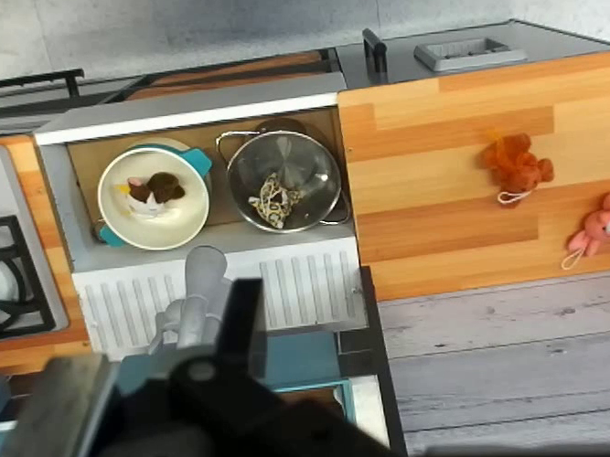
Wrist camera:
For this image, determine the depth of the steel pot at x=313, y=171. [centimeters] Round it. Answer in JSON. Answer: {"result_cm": 77}
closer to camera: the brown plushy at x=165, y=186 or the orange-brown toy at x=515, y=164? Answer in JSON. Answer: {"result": "orange-brown toy"}
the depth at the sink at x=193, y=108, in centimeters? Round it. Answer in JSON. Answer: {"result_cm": 74}
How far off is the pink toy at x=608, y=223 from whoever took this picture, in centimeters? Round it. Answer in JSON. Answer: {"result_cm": 69}
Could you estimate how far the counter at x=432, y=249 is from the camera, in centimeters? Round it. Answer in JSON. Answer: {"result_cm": 73}
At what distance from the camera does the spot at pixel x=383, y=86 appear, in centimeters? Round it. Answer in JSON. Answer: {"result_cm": 67}
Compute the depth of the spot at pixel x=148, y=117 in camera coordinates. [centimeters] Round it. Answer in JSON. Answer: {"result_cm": 74}
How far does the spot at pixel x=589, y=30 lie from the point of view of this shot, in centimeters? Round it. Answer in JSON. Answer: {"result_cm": 122}
